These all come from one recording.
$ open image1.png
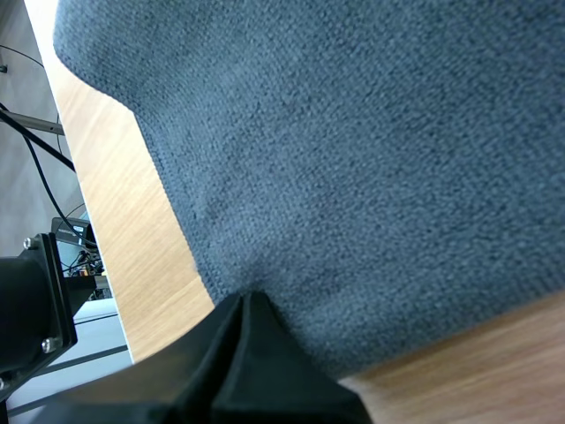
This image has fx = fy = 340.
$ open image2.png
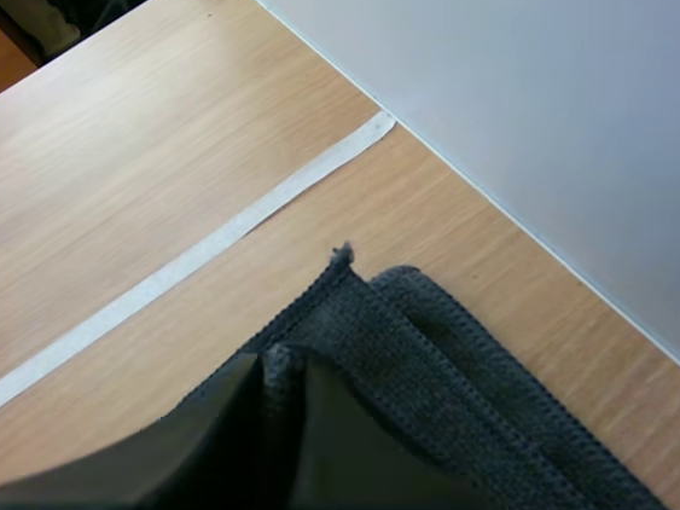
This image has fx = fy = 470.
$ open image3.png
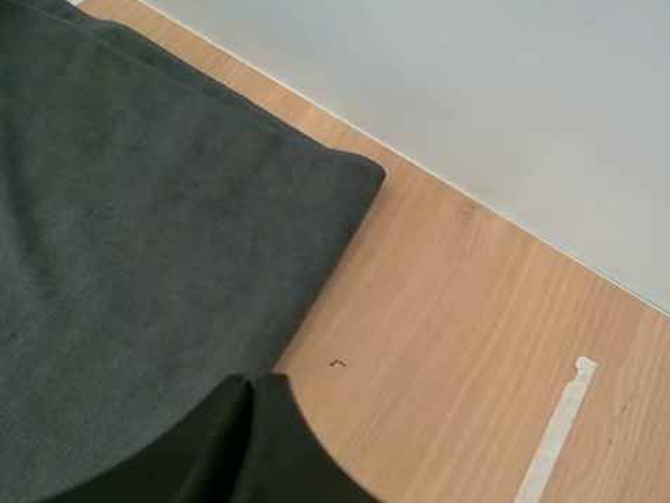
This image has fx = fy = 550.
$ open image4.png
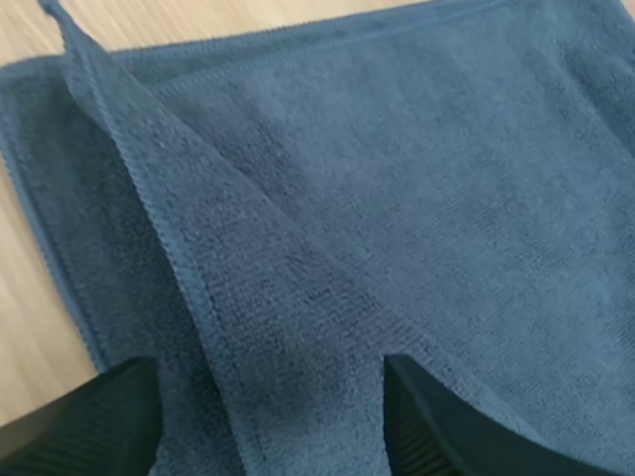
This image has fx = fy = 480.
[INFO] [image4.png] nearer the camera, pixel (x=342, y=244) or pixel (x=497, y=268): pixel (x=342, y=244)
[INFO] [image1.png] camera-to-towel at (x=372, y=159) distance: 9.1 centimeters
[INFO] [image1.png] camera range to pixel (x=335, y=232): 9.5 centimeters
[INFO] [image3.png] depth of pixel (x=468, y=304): 34.4 centimeters
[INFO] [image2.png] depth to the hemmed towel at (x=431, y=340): 13.9 centimeters
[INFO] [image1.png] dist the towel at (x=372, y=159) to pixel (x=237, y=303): 5.7 centimeters
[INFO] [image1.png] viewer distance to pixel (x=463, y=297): 7.9 centimeters
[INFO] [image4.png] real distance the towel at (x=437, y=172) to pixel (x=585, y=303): 10.1 centimeters
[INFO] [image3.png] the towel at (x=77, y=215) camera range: 33.2 centimeters
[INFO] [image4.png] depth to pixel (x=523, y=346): 20.7 centimeters
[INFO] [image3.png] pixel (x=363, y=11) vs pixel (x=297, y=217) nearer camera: pixel (x=363, y=11)
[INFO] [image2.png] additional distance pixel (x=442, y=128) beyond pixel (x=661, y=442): 4.7 centimeters
